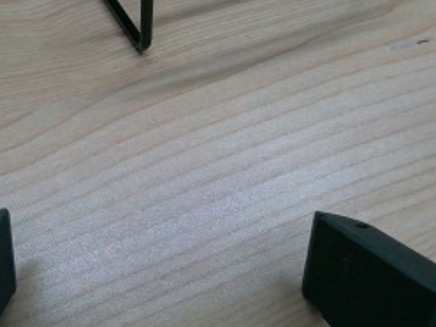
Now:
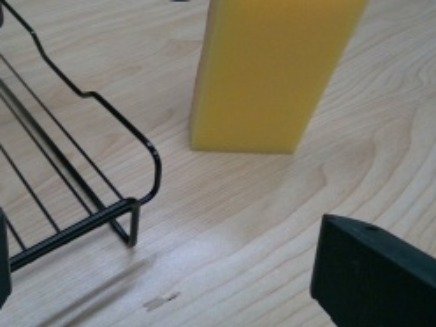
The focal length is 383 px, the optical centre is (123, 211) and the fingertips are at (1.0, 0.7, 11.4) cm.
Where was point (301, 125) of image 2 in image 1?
out of view
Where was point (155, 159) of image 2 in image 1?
out of view
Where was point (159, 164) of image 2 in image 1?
out of view
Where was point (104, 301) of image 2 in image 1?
[332, 35]
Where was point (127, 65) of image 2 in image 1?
out of view
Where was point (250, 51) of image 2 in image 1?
out of view
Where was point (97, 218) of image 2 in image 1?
out of view
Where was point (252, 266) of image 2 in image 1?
out of view
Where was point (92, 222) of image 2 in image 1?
out of view
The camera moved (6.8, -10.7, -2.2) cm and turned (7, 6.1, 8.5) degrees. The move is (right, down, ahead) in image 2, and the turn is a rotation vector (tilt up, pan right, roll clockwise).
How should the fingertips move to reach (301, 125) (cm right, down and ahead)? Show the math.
Match in image 1: out of view, so can't triangulate
Estimated depth ≈ 23.2 cm
Right of the camera = (x − centre x) × depth / focal length = (301 − 123) × 23.2 / 383 = 10.8 cm
Down from the camera = (y − centre y) × depth / focal length = (125 − 211) × 23.2 / 383 = -5.2 cm
Offset = (right, down, depth) − fingertips = (10.8, -5.2, 23.2) − (1.0, 0.7, 11.4) = (9.8, -5.9, 11.8) cm
Between the fingers? no
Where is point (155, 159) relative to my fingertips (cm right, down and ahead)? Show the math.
Match in image 1: out of view, so can't triangulate
Estimated depth ≈ 17.3 cm
Right of the camera = (x − centre x) × depth / focal length = (155 − 123) × 17.3 / 383 = 1.4 cm
Down from the camera = (y − centre y) × depth / focal length = (159 − 211) × 17.3 / 383 = -2.3 cm
Offset = (right, down, depth) − fingertips = (1.4, -2.3, 17.3) − (1.0, 0.7, 11.4) = (0.4, -3.0, 5.9) cm
Between the fingers? no
